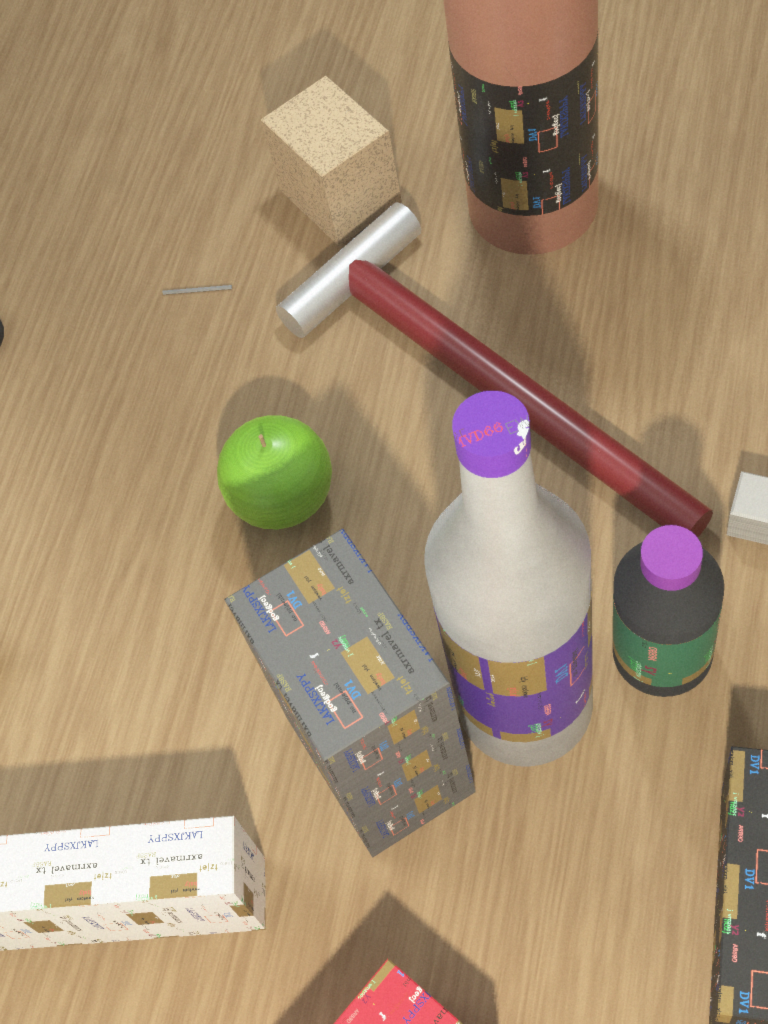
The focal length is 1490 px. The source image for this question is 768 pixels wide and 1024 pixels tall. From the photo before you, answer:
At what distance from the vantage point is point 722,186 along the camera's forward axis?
99.5 centimetres

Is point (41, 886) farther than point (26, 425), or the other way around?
point (26, 425)

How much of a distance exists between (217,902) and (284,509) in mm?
236

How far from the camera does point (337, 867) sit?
0.810 m

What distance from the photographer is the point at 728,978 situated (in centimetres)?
68.9

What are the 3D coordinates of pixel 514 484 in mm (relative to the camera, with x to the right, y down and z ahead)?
(52, -11, 595)

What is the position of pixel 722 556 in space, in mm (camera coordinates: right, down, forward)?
(198, 26, 868)

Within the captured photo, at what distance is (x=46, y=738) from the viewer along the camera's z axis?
0.868m

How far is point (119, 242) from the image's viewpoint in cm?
104.0

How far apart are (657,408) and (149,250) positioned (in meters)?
0.370

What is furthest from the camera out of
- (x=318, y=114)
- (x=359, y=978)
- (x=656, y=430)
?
(x=318, y=114)

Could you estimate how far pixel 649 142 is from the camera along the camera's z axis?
102.1 cm

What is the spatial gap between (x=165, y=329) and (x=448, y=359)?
0.654 feet

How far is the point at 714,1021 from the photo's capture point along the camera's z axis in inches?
27.60

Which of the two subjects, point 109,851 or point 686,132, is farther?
point 686,132

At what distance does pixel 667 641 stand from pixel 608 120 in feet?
1.426

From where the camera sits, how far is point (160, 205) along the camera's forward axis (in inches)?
41.38
